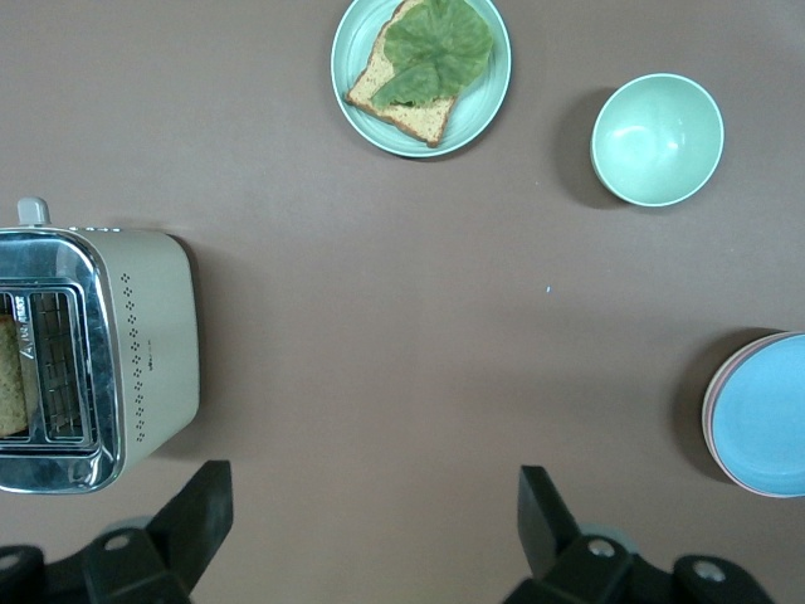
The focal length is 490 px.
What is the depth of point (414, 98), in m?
0.53
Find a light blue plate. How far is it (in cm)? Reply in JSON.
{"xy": [756, 397], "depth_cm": 56.1}
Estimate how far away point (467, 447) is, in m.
0.61
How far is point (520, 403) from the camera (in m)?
0.60
